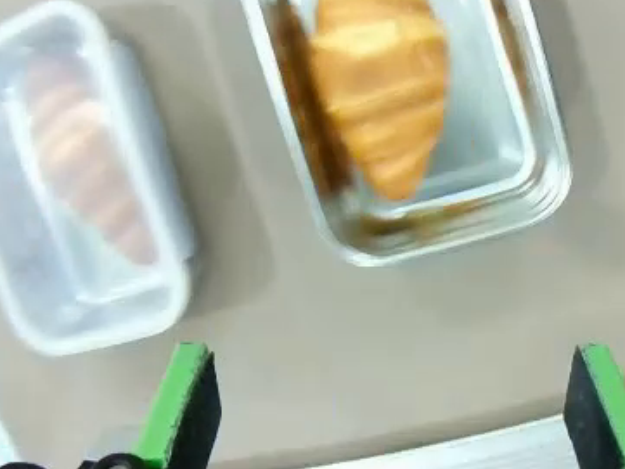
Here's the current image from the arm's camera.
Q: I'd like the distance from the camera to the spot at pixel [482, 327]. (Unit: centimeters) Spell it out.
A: thirty-six centimetres
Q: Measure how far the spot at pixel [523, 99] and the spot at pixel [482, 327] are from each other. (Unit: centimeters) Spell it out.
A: fourteen centimetres
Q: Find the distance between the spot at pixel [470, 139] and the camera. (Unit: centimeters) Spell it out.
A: thirty-four centimetres
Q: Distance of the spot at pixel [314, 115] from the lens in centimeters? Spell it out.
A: thirty-two centimetres
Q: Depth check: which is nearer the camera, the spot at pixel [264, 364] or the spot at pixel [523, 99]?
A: the spot at pixel [523, 99]
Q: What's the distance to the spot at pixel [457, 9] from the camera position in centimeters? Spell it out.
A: thirty-two centimetres
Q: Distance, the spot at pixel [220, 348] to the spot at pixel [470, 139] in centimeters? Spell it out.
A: twenty-one centimetres
